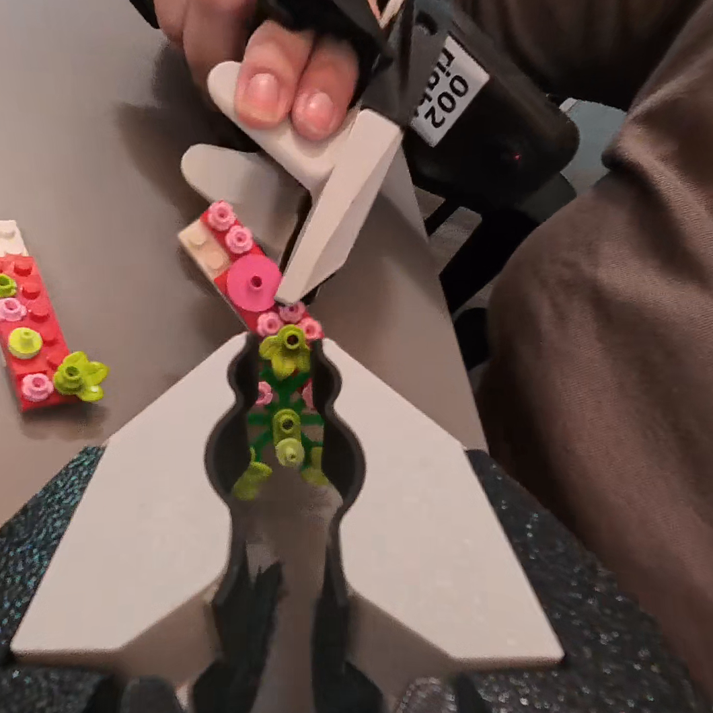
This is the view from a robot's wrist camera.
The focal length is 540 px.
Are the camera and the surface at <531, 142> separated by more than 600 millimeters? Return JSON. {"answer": false}
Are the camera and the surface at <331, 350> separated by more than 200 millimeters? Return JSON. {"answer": false}
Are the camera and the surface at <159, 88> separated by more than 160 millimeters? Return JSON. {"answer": true}
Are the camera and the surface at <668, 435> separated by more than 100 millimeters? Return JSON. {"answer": true}
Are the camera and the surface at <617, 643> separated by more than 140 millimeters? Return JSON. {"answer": false}
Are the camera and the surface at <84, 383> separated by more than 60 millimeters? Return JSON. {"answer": true}
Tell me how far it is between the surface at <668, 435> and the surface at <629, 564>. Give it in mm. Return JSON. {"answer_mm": 54}
